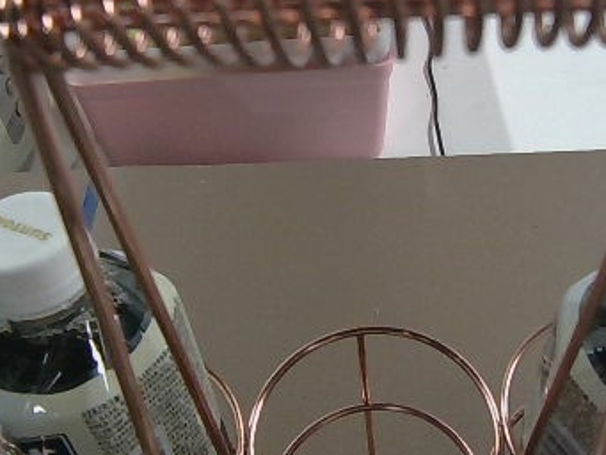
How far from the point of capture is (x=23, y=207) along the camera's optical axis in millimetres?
225

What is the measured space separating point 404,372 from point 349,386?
2.9 cm

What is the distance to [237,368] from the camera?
437 millimetres

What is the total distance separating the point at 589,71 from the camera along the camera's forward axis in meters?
0.724

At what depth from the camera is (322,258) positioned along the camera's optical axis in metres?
0.480

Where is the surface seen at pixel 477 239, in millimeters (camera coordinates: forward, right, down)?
(477, 102, 7)

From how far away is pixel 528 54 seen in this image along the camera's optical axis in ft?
2.456

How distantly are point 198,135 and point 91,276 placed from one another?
50.6 cm

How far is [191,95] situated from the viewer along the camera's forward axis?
2.004 feet

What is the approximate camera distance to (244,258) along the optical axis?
485 mm

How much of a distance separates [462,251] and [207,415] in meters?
0.286

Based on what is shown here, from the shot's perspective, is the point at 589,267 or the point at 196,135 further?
the point at 196,135

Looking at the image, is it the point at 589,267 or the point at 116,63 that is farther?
the point at 589,267

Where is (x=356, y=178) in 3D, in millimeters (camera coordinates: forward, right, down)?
(518, 34, -31)

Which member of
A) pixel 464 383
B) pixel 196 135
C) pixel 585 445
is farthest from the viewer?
pixel 196 135

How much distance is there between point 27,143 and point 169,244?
235mm

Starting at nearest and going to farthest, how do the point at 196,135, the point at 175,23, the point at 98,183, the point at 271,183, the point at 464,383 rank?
the point at 175,23, the point at 98,183, the point at 464,383, the point at 271,183, the point at 196,135

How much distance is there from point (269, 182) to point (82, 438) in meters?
0.299

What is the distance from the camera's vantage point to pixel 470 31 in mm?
115

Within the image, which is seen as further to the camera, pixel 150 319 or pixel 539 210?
pixel 539 210

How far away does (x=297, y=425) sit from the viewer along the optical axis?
0.414 meters

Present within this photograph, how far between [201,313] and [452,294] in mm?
138

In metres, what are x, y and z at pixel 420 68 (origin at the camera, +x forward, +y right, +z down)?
(0.747, 0.107, -0.146)
